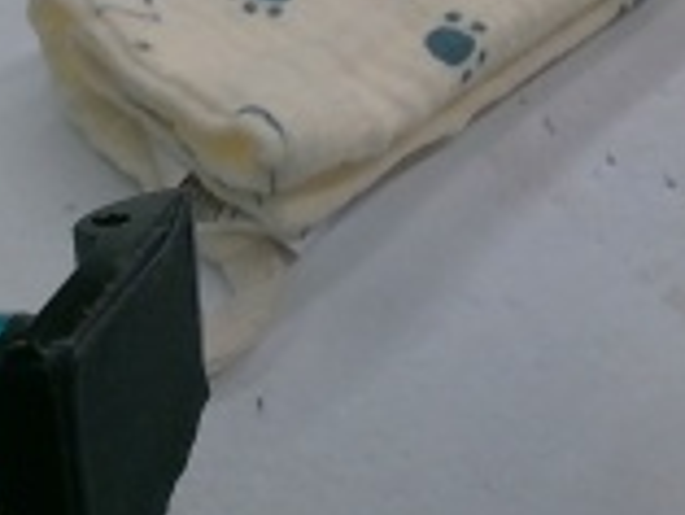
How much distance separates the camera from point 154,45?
18.2cm

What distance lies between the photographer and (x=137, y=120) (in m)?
0.190

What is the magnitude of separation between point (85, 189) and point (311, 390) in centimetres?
6.6

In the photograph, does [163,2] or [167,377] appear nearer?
[167,377]

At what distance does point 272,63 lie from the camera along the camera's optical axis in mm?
182

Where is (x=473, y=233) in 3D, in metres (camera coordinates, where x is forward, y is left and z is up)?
(0.198, -0.028, 0.005)

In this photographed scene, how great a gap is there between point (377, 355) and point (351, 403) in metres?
0.011

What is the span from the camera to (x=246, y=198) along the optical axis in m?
0.178

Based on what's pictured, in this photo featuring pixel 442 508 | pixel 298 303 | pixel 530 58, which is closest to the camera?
pixel 442 508

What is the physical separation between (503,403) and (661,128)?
0.279 ft

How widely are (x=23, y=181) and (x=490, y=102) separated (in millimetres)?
105

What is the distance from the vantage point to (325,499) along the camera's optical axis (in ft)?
0.539

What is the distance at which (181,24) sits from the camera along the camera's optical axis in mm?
190

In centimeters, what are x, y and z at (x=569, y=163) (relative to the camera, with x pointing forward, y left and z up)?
(21.1, -5.1, 2.1)

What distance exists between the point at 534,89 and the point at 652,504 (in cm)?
10.2

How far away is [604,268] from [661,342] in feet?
0.064

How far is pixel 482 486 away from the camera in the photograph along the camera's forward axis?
0.167 meters

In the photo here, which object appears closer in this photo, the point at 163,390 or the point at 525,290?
the point at 163,390

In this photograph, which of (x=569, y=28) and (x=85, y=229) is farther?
(x=569, y=28)

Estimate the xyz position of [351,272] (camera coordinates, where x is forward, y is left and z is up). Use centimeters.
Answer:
(19.1, -0.2, -0.3)

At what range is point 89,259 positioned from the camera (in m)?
0.087

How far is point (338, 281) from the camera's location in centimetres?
19.0

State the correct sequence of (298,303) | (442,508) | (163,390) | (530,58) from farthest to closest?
(530,58) > (298,303) > (442,508) > (163,390)
